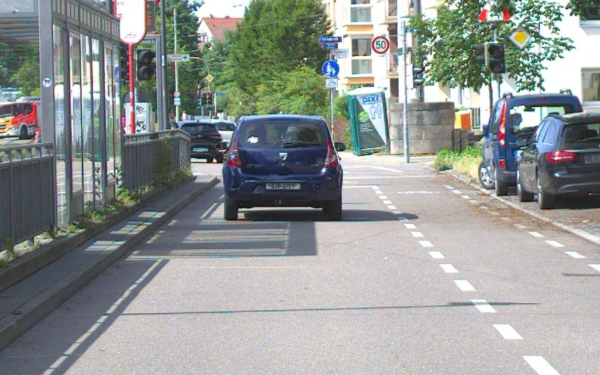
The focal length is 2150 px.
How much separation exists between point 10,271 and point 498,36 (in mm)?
40988

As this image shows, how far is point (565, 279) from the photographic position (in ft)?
65.3

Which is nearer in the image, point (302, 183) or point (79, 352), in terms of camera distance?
point (79, 352)

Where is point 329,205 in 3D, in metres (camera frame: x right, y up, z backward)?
(0.42, -0.25, -30.44)

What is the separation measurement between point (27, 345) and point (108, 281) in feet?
18.2

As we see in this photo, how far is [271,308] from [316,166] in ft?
41.4

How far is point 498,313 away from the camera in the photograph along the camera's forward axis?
54.4 feet

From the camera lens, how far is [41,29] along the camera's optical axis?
977 inches

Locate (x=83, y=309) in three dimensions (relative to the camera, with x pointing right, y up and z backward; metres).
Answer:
(-1.69, -0.95, -16.91)

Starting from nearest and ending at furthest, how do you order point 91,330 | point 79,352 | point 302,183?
point 79,352 < point 91,330 < point 302,183

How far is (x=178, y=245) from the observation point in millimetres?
24857

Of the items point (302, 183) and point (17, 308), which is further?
point (302, 183)

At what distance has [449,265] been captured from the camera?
21650mm

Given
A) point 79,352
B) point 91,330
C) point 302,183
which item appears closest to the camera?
point 79,352

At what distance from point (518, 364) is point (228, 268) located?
8.17m

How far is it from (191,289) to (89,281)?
0.94 m

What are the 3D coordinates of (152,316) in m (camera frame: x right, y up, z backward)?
(-1.12, -0.98, -16.42)

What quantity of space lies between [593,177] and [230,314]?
1673 cm

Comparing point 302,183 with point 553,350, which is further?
point 302,183

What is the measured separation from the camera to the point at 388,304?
1738cm

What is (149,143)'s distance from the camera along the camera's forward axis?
31.6m

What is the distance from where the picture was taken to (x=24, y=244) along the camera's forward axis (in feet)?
60.2

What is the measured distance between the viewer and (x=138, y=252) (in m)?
22.5
